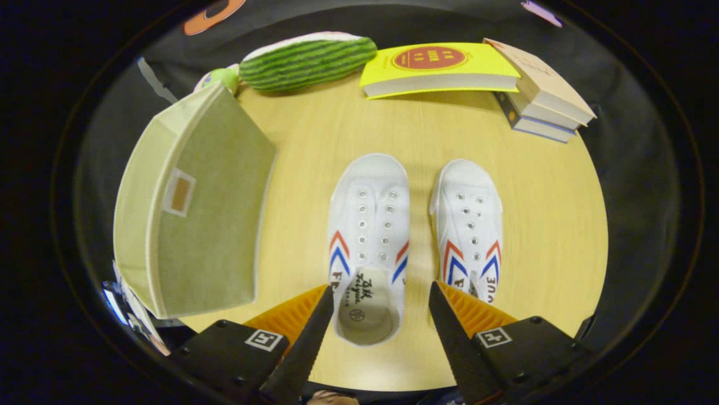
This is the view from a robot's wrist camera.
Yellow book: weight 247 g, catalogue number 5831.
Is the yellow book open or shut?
The yellow book is shut.
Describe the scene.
A pair of white canvas shoes with red and blue stripes sits on a light wooden table, with a gripper's jaws reaching in from below. A pale green fabric-like bin is on the left. Along the back are a watermelon-patterned object, a thick yellow book and a stack of other books.
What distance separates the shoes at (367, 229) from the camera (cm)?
about 18.7 cm
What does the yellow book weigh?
247 g
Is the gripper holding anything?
The gripper's jaws are open around part of the shoes, but nothing appears to be clamped between them.
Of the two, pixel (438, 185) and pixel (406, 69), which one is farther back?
pixel (406, 69)
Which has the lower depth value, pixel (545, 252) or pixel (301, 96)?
pixel (545, 252)
